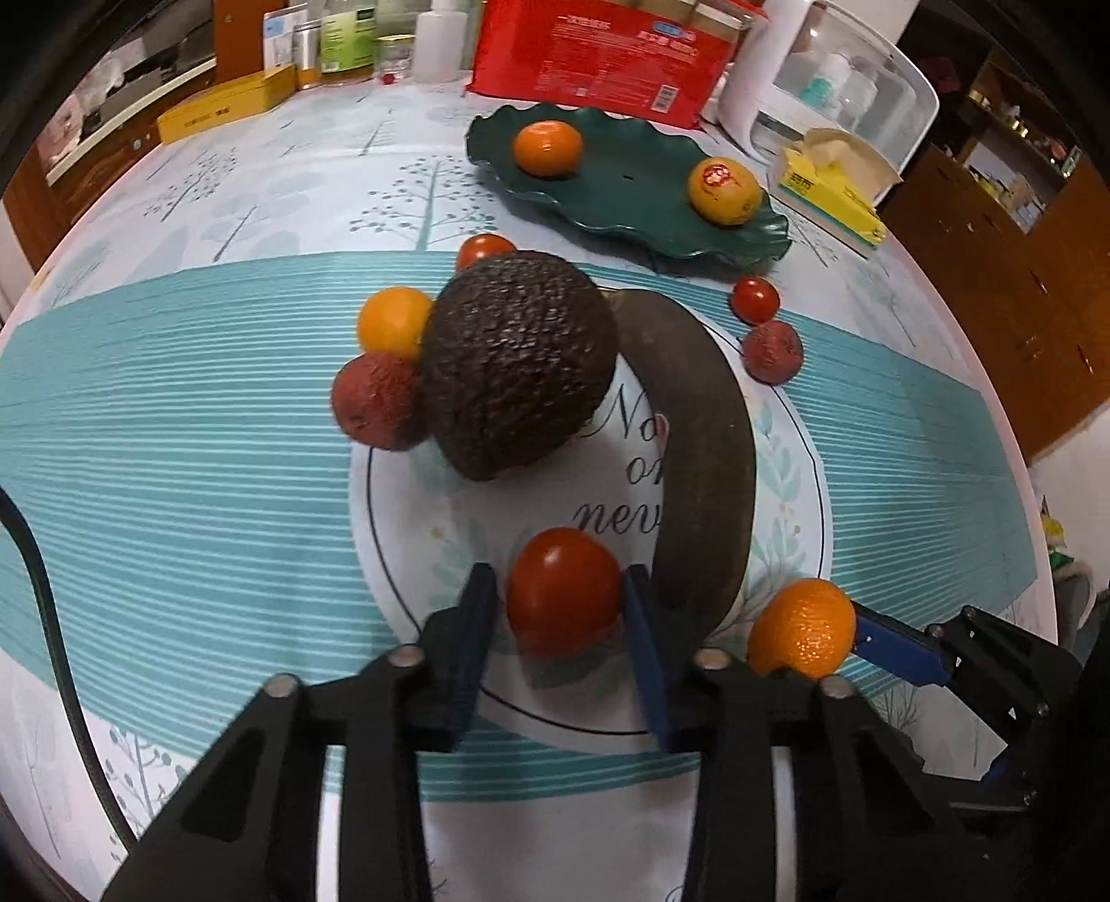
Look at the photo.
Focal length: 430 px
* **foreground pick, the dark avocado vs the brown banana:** The dark avocado.
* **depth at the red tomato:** 0.106 m.
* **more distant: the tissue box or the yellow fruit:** The tissue box.
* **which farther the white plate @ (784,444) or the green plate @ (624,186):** The green plate.
